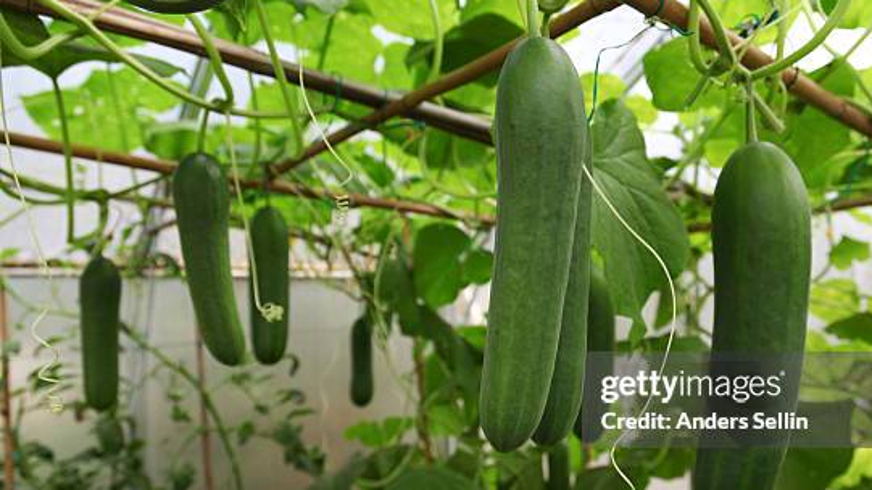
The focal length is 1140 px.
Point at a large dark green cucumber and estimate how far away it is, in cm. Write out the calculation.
Location: (529, 234)
Edges: (513, 447), (548, 41)
Size in the image = sqrt((548 - 513)^2 + (447 - 41)^2) = 408 px
Physical size ≈ 21.1 cm
Depth = focal length * physical size / size in the image = 1140 * 21.1 / 408 = 59.0 cm
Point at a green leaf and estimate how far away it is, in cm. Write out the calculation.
Location: (634, 210)
Edges: (613, 102), (639, 321)
Size in the image = sqrt((639 - 613)^2 + (321 - 102)^2) = 221 px
Physical size ≈ 17.6 cm
Depth = focal length * physical size / size in the image = 1140 * 17.6 / 221 = 90.8 cm
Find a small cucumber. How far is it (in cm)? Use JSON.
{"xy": [756, 318], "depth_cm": 69.6}
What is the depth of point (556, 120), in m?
0.595
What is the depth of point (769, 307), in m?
0.696
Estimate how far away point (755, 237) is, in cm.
70.1
